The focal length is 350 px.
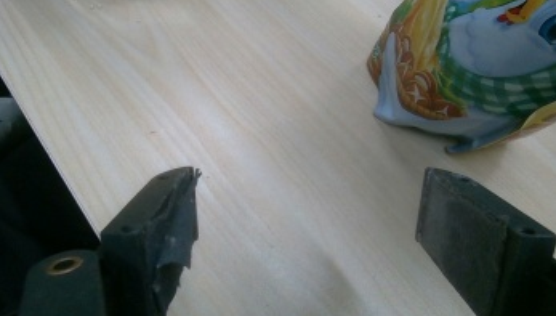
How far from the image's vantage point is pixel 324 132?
0.541 ft

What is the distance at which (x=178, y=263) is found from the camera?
0.078 metres

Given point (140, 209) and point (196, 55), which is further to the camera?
point (196, 55)

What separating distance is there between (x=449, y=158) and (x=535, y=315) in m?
0.111

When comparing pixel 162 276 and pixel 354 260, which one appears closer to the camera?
pixel 162 276

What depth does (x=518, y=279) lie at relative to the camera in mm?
67

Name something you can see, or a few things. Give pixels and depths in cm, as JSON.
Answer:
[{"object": "pouch", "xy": [497, 52], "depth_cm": 11.4}]

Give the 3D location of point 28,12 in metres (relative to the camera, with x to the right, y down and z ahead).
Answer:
(-0.128, -0.074, 0.176)

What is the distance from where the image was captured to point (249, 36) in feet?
0.623

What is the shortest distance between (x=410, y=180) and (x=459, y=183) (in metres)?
0.074

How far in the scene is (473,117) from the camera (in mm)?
139

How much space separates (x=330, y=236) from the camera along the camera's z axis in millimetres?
139

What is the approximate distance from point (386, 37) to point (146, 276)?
0.154m

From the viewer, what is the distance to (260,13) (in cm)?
20.1

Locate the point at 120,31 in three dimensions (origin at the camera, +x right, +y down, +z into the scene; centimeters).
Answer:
(-8.1, -6.5, 17.8)

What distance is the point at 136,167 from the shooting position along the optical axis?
5.59 inches

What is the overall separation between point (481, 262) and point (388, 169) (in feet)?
0.288

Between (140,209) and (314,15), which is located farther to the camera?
(314,15)
